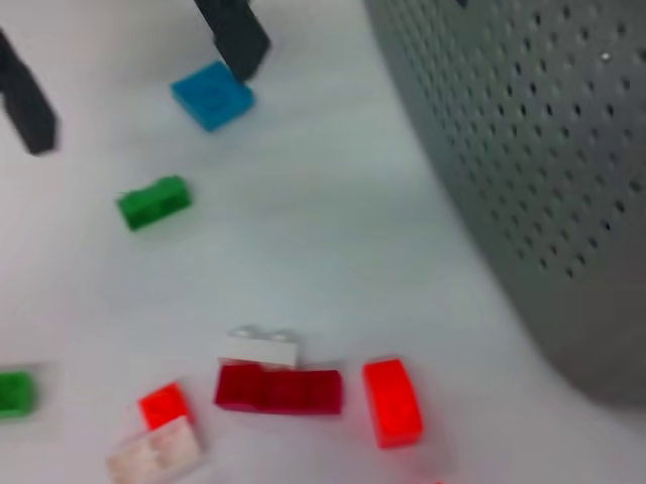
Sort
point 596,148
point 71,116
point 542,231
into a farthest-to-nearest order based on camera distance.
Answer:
point 71,116 → point 542,231 → point 596,148

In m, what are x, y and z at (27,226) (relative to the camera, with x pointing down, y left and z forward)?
(-0.009, 0.143, 0.292)

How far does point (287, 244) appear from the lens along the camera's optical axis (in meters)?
0.291

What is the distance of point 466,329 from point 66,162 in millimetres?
213

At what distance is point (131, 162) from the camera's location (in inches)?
12.33

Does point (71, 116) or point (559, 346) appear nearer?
point (559, 346)

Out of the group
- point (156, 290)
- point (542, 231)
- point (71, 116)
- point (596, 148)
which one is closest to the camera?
point (596, 148)

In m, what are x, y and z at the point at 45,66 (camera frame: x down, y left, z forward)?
(-0.100, 0.159, 0.346)

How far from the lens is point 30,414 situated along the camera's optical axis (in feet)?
0.807

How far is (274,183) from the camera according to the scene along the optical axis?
0.309 metres

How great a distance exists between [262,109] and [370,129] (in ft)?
0.197

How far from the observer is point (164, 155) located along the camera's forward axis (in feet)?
1.037

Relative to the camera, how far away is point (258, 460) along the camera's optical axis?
239 millimetres

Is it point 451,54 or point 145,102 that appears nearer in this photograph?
point 451,54

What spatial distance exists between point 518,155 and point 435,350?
9.0cm

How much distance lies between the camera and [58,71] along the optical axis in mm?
345

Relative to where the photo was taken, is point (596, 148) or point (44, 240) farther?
point (44, 240)

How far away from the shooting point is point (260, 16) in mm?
372

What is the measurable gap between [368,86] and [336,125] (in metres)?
0.034

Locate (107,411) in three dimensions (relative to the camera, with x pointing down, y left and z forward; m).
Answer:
(0.067, 0.089, 0.247)

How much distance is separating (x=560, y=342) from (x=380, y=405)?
0.074 metres

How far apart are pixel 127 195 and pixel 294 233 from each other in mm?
80

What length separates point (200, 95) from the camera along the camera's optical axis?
0.328 metres
